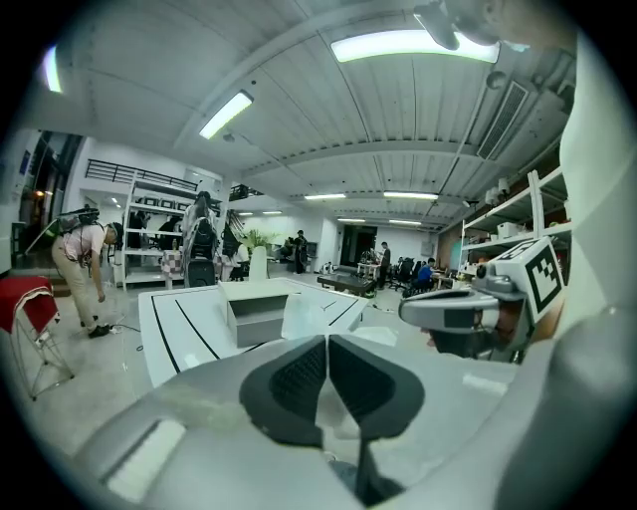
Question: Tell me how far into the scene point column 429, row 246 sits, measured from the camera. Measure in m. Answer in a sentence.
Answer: The estimated depth of point column 429, row 246 from the camera is 4.143 meters.

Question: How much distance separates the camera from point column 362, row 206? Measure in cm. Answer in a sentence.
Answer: From the lens, point column 362, row 206 is about 446.6 centimeters away.

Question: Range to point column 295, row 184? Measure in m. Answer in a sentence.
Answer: The camera sees point column 295, row 184 at a depth of 3.947 meters.

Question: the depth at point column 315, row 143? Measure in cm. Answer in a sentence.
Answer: From the viewpoint of this photo, point column 315, row 143 is 226.5 centimeters away.

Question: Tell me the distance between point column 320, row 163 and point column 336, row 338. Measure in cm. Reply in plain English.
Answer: Straight-line distance, point column 320, row 163 to point column 336, row 338: 336.5 centimeters.

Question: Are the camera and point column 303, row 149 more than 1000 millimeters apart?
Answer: Yep.

